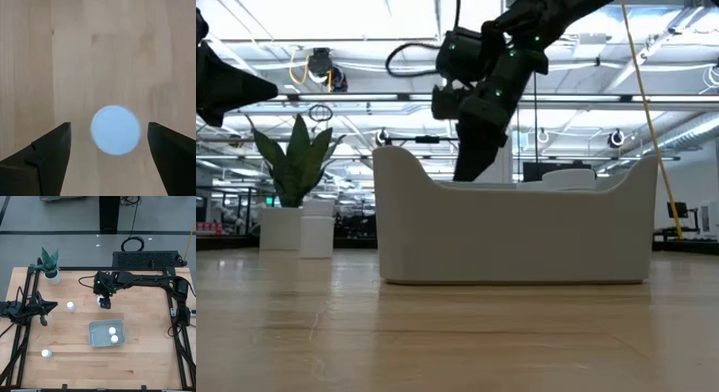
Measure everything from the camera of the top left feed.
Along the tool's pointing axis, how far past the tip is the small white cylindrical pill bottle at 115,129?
About 17 mm

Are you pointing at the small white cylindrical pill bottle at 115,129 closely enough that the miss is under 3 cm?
Yes

